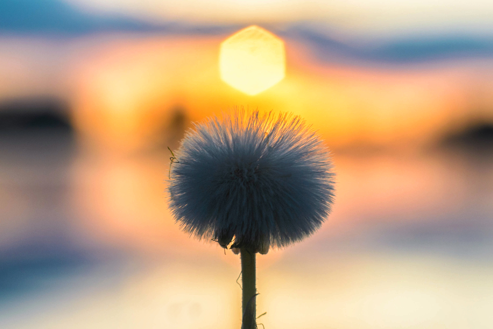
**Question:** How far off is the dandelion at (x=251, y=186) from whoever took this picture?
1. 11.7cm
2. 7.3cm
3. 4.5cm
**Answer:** 1

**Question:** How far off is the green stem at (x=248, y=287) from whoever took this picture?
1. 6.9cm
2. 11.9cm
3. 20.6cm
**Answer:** 2

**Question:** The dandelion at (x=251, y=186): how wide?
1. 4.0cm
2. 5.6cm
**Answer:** 1

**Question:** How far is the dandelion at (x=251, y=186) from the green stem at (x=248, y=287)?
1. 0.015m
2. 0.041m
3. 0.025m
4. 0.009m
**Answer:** 3

